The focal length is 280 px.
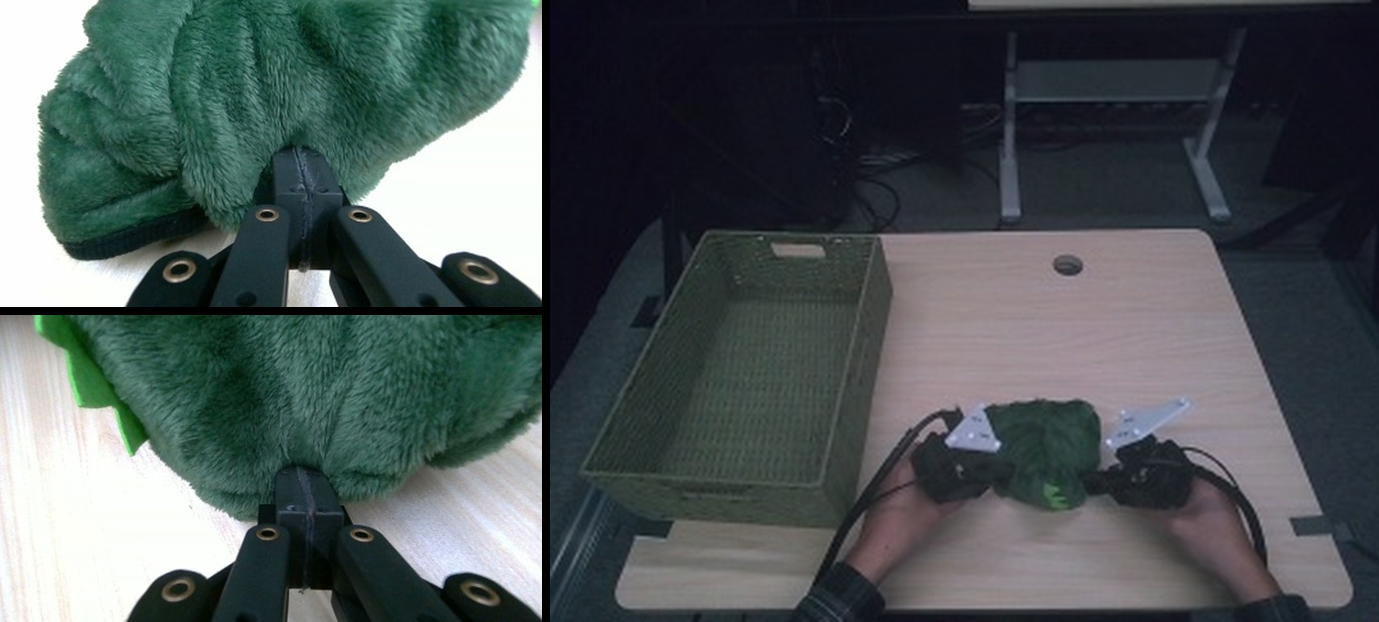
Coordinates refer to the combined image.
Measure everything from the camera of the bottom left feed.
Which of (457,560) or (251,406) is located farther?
(457,560)

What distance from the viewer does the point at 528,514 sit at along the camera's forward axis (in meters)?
0.101

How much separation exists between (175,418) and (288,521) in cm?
3.9

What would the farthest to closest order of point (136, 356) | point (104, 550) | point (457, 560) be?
point (104, 550)
point (457, 560)
point (136, 356)

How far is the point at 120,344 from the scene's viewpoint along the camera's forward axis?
63 millimetres

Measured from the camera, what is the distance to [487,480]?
0.107 m

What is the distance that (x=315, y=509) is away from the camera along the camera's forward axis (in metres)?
0.072

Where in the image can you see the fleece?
[320, 397]

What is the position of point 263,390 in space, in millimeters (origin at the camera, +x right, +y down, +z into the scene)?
(-2, -21, 73)

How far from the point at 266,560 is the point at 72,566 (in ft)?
0.343

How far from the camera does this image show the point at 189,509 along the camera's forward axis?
12.1 cm

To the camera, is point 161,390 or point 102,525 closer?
point 161,390

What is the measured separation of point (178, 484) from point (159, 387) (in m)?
0.066

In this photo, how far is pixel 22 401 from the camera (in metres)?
0.163

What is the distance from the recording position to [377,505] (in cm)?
11.0

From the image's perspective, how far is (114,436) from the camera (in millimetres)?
142

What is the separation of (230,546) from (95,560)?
0.060m

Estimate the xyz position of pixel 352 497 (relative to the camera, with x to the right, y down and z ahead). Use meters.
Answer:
(0.025, 0.009, 0.084)
